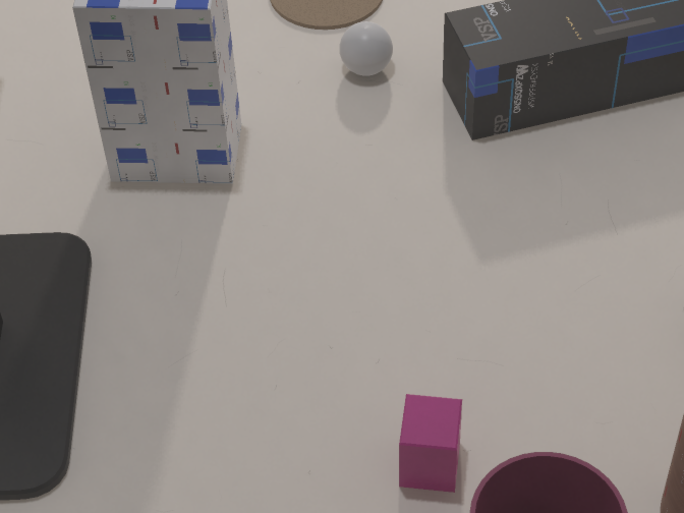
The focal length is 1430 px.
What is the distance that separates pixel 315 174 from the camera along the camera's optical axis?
108.1 centimetres

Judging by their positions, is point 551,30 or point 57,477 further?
point 551,30

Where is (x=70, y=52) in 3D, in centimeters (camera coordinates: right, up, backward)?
(-22.3, 16.8, -118.2)

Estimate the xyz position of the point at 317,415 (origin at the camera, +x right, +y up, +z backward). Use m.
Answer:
(-0.016, -0.104, -0.937)

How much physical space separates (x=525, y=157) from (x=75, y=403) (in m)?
0.386

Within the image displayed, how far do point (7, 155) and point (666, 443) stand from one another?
54.0 centimetres

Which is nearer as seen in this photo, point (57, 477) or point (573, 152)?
point (57, 477)

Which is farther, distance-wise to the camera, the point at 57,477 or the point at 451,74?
the point at 451,74

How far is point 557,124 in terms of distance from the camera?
3.637 feet

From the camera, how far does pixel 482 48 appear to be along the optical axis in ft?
3.483

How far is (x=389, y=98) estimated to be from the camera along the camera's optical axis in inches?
44.66

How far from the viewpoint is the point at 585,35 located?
1.068m

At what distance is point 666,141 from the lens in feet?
3.585

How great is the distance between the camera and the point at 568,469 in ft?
2.712

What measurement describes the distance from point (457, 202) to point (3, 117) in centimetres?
36.7

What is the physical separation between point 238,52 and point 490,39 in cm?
22.3

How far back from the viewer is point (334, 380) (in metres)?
0.955
